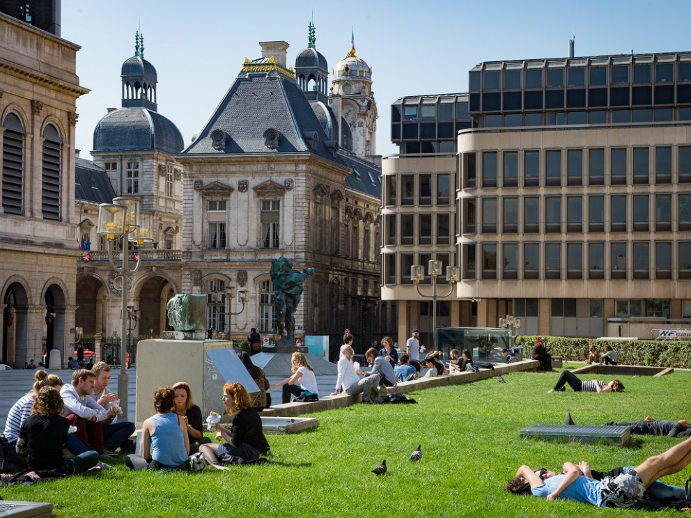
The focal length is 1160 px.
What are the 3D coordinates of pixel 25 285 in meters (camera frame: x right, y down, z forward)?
(-12.69, 1.06, 45.99)

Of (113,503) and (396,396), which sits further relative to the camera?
(396,396)

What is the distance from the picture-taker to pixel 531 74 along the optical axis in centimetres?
7153

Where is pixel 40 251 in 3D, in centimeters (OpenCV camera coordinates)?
(-1224, -29, 4648)

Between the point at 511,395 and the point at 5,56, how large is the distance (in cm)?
2571

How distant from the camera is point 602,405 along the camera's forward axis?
25.2 meters

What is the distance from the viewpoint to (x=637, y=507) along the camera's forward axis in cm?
1245

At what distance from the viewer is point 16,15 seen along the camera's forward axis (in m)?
45.3

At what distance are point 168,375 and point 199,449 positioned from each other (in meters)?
4.94

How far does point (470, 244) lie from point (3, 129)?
33.5 m

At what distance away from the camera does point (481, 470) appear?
14.8 metres

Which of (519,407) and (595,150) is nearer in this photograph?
(519,407)

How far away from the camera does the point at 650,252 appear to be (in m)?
66.5

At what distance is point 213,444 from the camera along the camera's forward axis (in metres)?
15.2

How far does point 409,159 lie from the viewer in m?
78.0

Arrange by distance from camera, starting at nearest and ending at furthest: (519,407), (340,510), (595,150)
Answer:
(340,510) → (519,407) → (595,150)

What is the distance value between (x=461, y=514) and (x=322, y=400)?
36.6 feet

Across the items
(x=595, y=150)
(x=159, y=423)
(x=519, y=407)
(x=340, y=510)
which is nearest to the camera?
(x=340, y=510)

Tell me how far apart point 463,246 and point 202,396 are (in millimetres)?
52067

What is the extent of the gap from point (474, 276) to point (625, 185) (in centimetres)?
1044

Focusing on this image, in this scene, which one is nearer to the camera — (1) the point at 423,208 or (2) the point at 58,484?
(2) the point at 58,484

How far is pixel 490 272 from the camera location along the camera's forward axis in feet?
229

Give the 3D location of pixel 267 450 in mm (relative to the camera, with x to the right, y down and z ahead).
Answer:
(-1061, 2588, 15701)
